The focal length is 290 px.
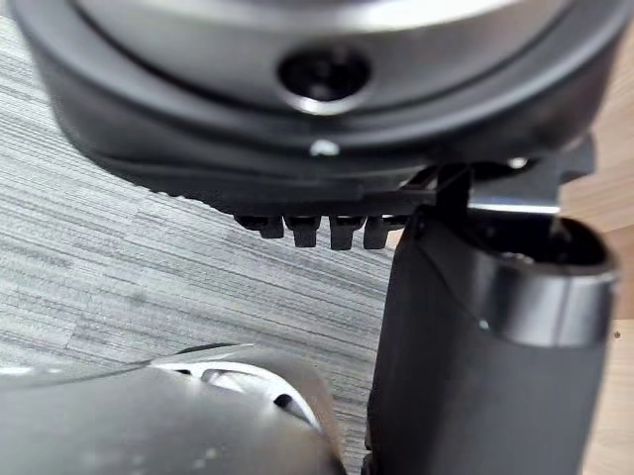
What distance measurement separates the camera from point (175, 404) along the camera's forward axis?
0.07m

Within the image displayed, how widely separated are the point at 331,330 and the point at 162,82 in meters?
0.56

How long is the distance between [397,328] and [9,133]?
0.73 metres

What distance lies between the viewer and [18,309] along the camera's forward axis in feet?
1.44

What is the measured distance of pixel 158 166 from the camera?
0.202ft

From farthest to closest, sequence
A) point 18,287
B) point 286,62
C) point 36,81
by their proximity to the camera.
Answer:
point 36,81
point 18,287
point 286,62

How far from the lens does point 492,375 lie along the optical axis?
0.04m

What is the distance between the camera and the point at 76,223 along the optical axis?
48.8cm

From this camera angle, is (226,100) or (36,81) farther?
(36,81)

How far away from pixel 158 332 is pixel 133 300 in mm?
67

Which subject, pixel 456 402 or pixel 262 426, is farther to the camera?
pixel 262 426

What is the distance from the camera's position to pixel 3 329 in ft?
1.40

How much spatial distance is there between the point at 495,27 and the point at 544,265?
3.6cm

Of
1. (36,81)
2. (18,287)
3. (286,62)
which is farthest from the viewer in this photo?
(36,81)

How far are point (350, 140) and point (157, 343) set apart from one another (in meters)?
0.55

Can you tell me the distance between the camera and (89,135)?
5.8 centimetres

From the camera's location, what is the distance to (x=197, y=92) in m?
0.05

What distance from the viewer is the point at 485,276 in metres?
0.04

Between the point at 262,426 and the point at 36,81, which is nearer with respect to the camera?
the point at 262,426

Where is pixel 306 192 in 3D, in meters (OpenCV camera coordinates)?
(-0.006, -0.015, 0.069)

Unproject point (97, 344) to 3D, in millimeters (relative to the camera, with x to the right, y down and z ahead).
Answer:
(-367, 140, 466)

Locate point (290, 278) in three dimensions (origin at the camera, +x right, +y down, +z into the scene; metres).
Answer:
(-0.079, 0.046, 0.578)

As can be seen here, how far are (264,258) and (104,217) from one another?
0.28m
